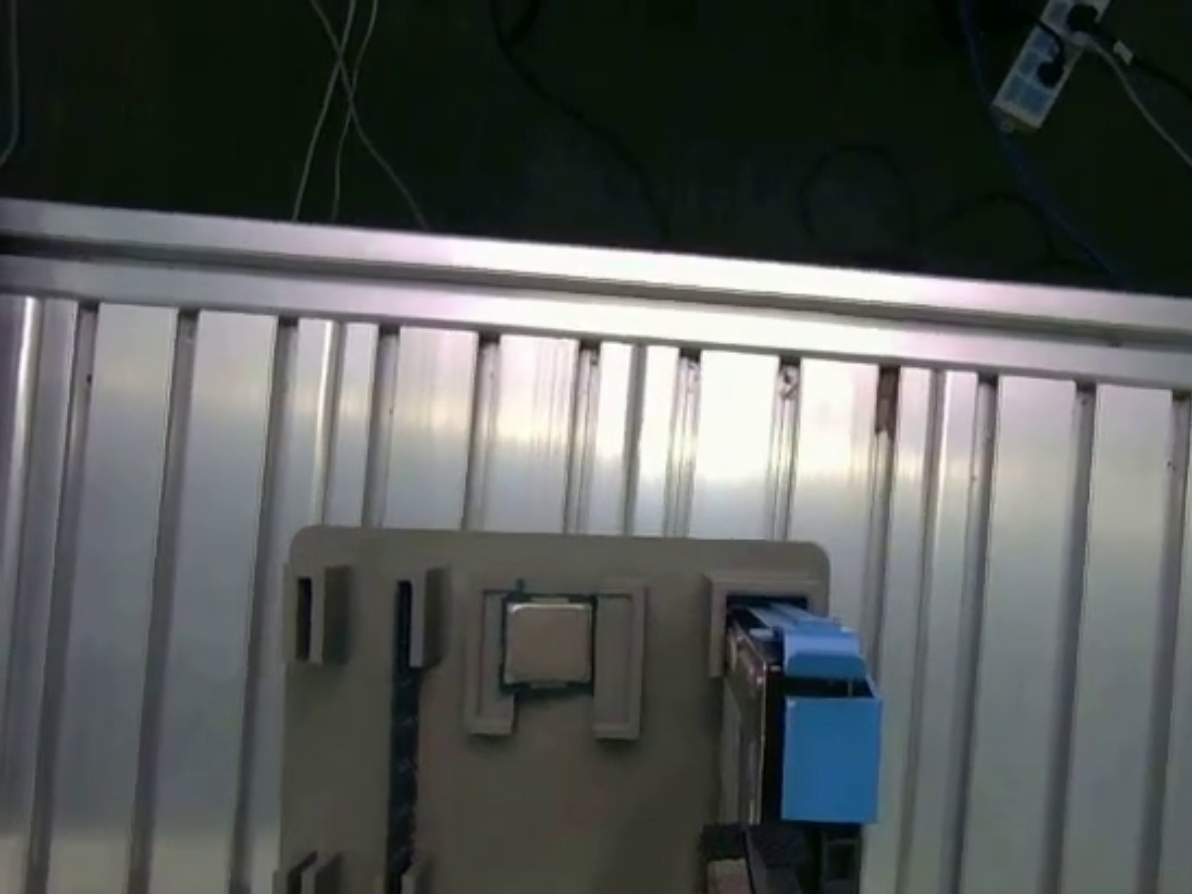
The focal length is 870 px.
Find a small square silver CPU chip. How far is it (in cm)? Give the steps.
Pixel: (549, 636)
Edge pixels: (506, 641), (591, 644)
Span in pixels = √((591 - 506)² + (644 - 641)²) = 85 px
Actual span ≈ 3.1 cm
Depth = focal length · actual span / span in pixels = 870 · 3.1 / 85 = 31.7 cm
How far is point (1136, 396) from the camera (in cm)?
34.8
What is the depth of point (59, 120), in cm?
118.5
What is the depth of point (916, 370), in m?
0.345
